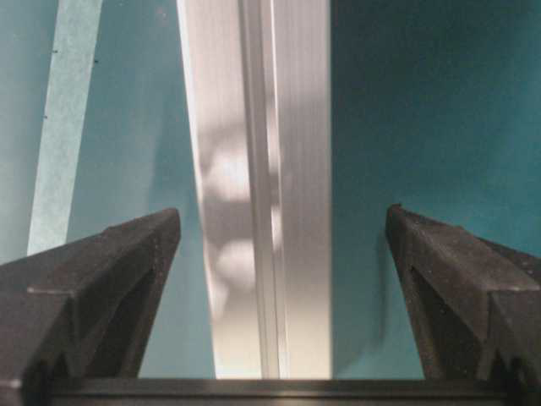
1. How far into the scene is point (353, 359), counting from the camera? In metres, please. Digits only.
0.209
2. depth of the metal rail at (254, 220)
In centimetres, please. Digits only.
12.3
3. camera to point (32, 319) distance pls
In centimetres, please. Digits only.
8.2
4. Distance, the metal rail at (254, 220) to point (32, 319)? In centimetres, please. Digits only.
5.4
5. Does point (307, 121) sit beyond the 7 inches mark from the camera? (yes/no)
No
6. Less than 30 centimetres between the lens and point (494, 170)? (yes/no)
Yes
